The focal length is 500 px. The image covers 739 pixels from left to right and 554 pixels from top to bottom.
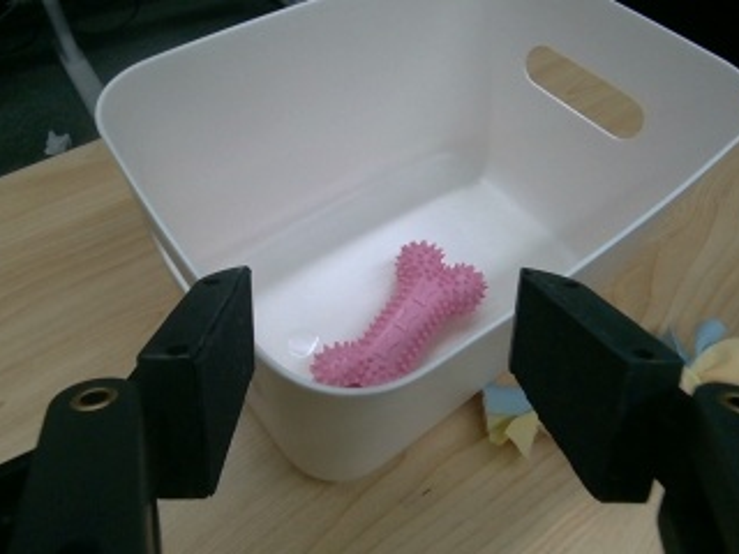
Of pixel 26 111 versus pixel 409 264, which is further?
pixel 26 111

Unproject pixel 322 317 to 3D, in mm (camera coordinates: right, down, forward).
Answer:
(-30, 25, 311)

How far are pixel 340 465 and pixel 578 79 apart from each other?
1.447 feet

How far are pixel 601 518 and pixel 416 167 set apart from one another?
0.252 meters

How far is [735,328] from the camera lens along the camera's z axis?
0.343 m

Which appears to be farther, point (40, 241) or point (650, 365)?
point (40, 241)

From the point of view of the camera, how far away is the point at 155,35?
1.561m

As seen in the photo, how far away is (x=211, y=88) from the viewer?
0.794ft

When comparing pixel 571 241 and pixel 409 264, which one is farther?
pixel 571 241

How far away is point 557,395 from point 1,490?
0.083 meters

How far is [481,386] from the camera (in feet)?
0.898

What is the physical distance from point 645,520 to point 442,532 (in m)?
0.108

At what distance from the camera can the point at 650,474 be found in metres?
0.075

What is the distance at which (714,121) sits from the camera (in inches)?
9.93

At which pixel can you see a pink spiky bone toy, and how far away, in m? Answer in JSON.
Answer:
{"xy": [400, 319], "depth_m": 0.284}

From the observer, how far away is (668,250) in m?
0.376

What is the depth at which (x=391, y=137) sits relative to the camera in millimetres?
356

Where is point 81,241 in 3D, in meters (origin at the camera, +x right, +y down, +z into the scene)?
(-0.196, -0.024, 0.327)
